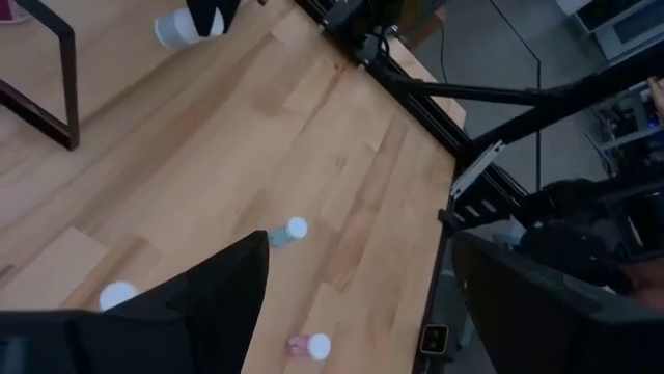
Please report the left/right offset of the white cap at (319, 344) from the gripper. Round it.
Left: 3 cm.
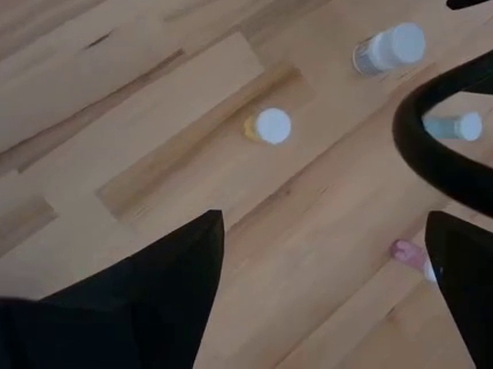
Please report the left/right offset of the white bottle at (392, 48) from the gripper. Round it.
Right: 7 cm.
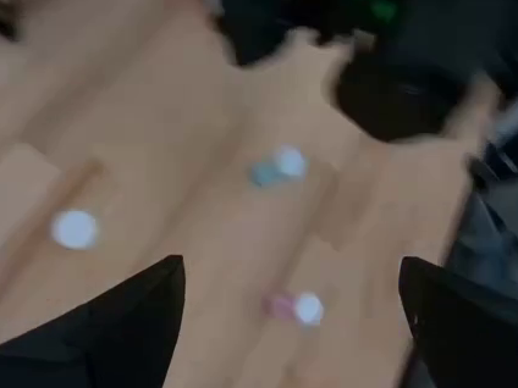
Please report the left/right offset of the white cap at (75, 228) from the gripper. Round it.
Left: 14 cm.
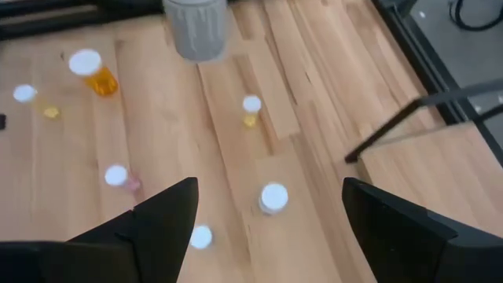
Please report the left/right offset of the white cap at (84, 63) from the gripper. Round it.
Left: 25 cm.
